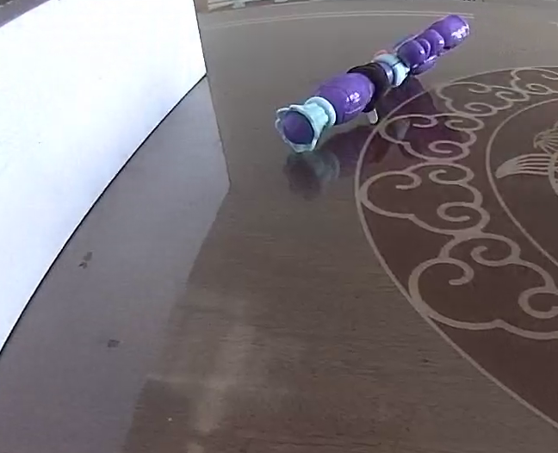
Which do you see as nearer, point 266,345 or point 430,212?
point 266,345

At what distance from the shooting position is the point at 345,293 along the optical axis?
0.551ft

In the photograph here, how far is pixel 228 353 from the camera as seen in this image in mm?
156

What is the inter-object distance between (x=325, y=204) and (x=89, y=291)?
9.7 centimetres

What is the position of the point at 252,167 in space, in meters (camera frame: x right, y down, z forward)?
(-0.013, -0.028, 0.247)

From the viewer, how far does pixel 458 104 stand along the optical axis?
27.6 cm

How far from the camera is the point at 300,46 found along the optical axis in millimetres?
399

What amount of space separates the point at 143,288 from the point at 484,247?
0.122 m

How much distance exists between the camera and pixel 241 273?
186mm

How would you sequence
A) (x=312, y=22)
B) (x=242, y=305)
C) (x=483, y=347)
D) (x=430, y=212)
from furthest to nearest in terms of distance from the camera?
1. (x=312, y=22)
2. (x=430, y=212)
3. (x=242, y=305)
4. (x=483, y=347)

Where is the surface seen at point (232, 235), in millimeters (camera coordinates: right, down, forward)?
(-18, 3, 205)

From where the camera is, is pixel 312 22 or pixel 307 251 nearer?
pixel 307 251

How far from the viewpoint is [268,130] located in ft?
0.907

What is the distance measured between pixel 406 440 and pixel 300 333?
0.159 feet

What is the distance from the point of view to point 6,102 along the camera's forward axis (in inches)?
7.34

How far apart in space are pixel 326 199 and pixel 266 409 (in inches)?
3.93

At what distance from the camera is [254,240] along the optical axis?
19.9 centimetres

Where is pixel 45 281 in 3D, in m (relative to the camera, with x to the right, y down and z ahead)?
(-0.100, 0.016, 0.211)

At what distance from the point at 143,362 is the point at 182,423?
2.9cm

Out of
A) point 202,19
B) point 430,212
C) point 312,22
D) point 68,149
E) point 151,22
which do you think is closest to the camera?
point 430,212

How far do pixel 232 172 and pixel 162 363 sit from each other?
0.110 m

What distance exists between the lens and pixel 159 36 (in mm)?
307

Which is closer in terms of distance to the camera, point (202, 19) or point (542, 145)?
point (542, 145)
